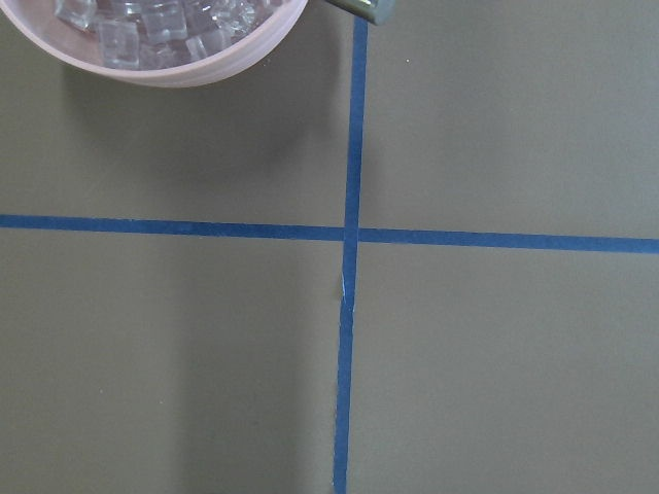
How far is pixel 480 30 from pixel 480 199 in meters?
0.118

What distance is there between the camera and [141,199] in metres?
0.346

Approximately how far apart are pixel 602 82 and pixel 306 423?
31.5 cm

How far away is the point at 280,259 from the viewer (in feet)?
1.115

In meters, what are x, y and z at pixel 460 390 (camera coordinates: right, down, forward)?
(0.091, 0.101, 0.333)

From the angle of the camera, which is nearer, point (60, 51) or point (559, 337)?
point (60, 51)

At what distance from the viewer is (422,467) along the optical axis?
33.4cm

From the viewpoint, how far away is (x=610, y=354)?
0.327 metres

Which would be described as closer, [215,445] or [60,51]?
[60,51]

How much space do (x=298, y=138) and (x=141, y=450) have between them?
9.95 inches

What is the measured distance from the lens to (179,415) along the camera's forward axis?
0.344 m

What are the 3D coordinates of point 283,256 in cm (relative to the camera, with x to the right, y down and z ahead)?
(-3.4, 0.8, 34.0)

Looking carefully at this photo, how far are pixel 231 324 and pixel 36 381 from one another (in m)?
0.152

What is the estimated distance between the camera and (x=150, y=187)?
1.134 feet

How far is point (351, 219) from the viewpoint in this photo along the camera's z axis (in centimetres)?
33.7

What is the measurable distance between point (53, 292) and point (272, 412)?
0.602 ft

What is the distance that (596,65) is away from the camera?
32.8 cm

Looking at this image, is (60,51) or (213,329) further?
(213,329)

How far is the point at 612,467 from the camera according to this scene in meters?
0.327

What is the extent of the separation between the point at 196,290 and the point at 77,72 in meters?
0.183

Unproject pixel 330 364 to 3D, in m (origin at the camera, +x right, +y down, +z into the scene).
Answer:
(-0.001, 0.085, 0.338)
